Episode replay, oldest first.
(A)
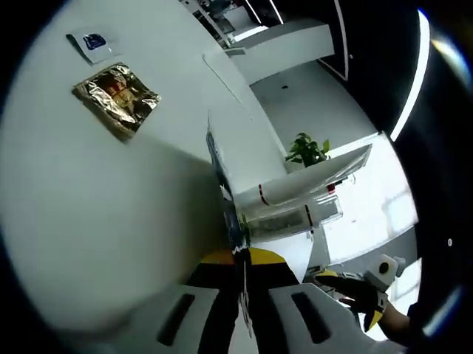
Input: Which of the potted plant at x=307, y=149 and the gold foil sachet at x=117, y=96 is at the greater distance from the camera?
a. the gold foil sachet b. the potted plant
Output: b. the potted plant
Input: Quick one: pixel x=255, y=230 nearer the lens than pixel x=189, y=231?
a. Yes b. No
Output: b. No
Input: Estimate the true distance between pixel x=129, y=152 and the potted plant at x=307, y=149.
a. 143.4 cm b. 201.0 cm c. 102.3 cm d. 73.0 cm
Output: c. 102.3 cm
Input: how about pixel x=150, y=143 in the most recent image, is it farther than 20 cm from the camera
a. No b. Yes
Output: a. No
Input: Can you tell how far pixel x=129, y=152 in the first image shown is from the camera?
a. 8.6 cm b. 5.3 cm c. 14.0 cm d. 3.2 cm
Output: a. 8.6 cm
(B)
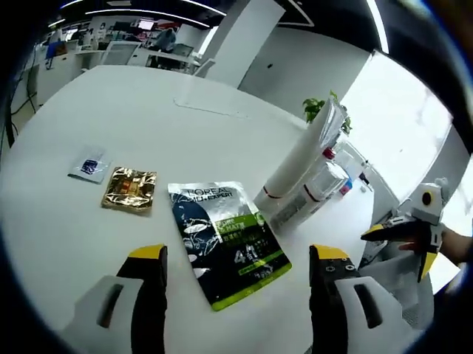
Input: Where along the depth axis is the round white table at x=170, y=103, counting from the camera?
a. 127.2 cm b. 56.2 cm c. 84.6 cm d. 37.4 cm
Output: d. 37.4 cm
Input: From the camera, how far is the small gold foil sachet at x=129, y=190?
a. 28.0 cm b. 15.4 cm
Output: b. 15.4 cm
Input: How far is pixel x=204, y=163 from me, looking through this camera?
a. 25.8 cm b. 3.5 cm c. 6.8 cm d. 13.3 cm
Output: a. 25.8 cm
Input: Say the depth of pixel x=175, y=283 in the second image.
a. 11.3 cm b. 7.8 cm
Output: a. 11.3 cm
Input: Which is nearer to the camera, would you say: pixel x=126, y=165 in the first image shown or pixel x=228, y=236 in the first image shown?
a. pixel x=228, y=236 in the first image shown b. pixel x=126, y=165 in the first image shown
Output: b. pixel x=126, y=165 in the first image shown
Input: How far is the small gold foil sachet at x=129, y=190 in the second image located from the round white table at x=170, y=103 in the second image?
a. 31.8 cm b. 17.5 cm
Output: a. 31.8 cm
